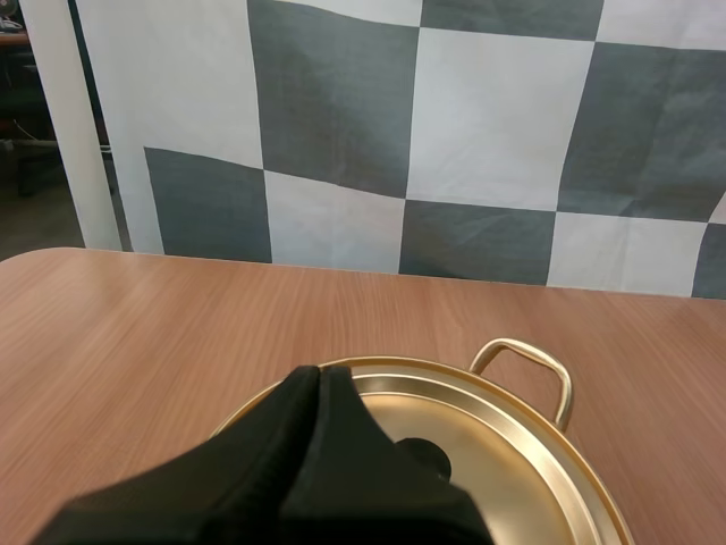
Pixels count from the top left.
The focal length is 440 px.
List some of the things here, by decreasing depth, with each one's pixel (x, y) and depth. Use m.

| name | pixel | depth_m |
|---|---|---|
| white pole | [49, 24] | 0.427 |
| checkered curtain | [576, 143] | 0.426 |
| gold metal pot | [529, 484] | 0.197 |

